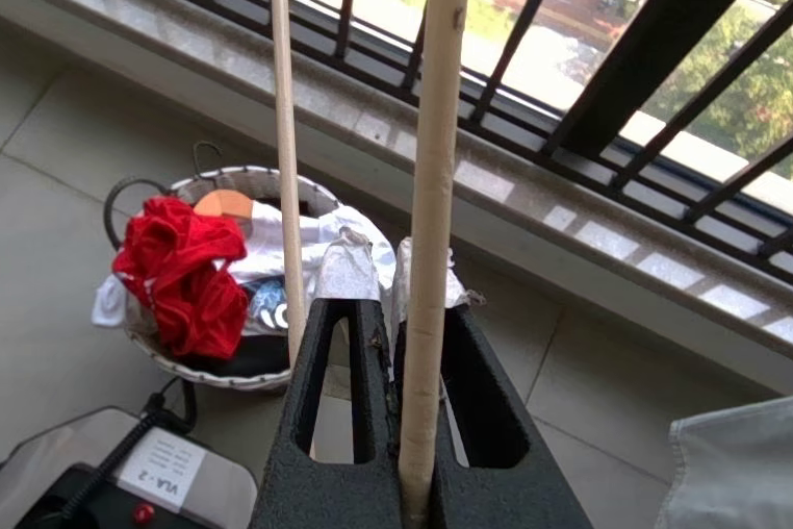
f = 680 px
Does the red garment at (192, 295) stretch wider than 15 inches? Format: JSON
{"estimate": false}
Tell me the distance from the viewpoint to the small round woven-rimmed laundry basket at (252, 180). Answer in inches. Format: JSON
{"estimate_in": 42.2}
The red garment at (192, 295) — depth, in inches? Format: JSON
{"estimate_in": 36.5}
